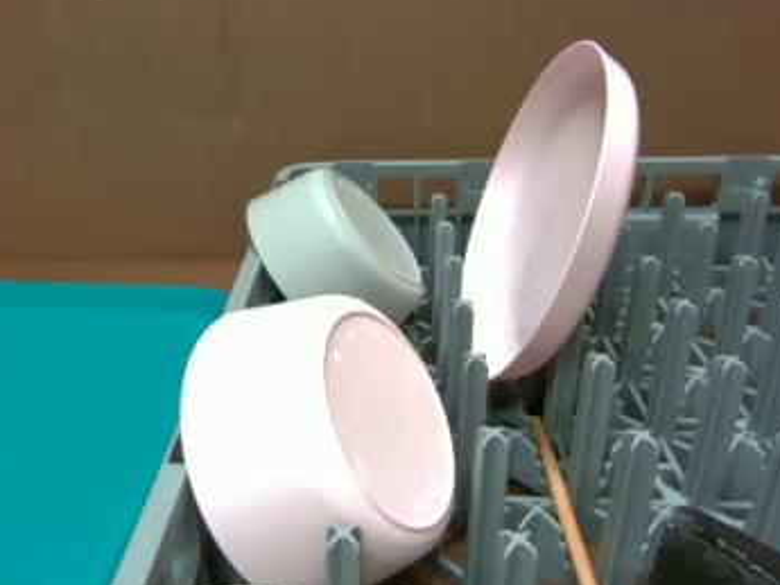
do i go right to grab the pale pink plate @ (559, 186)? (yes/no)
yes

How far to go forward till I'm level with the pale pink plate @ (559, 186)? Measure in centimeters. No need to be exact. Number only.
32

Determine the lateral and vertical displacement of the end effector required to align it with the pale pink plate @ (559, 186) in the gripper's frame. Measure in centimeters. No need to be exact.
14 right; 5 down

